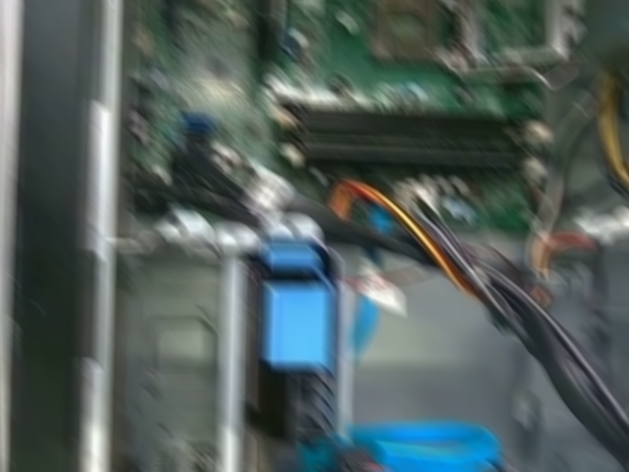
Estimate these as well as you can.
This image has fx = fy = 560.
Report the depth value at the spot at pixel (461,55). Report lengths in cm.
34.0 cm

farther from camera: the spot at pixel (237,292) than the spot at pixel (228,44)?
no

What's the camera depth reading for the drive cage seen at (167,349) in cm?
32.1 cm

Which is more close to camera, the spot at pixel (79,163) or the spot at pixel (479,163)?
the spot at pixel (79,163)

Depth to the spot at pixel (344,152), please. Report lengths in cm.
30.3 cm

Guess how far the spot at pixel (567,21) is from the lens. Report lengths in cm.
32.7 cm

